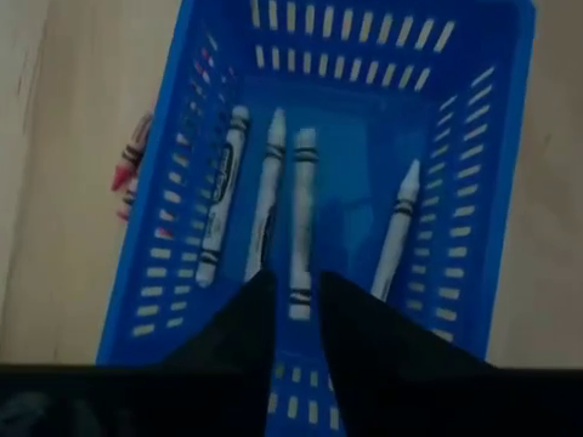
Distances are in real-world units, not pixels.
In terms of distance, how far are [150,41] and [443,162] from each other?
6.05 inches

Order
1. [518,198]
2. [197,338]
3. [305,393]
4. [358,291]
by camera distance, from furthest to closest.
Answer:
[518,198], [305,393], [358,291], [197,338]

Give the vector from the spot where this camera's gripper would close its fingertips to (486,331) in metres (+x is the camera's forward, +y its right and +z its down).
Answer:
(0.011, 0.056, 0.014)

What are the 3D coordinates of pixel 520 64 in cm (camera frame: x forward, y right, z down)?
(12.7, 7.1, -4.8)

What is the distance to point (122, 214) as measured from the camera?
0.181m

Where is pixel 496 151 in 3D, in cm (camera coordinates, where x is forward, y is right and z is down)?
(12.7, 6.4, -2.1)

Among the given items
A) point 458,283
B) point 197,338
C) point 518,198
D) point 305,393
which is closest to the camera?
point 197,338

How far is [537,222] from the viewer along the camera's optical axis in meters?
0.179

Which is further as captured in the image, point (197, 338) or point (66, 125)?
point (66, 125)

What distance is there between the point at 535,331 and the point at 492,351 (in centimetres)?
2.0

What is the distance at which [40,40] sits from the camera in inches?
7.84

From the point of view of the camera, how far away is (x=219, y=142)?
0.174 m

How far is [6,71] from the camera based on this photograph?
0.198 m

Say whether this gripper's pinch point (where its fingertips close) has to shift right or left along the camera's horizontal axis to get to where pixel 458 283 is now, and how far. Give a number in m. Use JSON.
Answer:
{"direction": "right", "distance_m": 0.052}

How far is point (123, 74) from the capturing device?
195 mm

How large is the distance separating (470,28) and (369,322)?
0.116 m

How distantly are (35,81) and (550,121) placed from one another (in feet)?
0.828

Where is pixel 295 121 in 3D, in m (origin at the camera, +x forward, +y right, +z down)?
(0.186, 0.002, -0.045)

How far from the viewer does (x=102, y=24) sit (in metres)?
0.199

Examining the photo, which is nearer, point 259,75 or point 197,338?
point 197,338

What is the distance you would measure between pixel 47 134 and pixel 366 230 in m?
0.165

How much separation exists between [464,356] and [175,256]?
0.116m

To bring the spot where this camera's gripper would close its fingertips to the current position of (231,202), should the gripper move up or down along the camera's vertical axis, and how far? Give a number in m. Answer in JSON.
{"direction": "up", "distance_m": 0.027}

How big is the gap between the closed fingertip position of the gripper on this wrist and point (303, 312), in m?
0.064

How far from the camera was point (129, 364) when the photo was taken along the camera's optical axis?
13.0 cm

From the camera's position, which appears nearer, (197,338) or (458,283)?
(197,338)

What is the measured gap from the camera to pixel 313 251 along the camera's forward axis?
0.178 metres
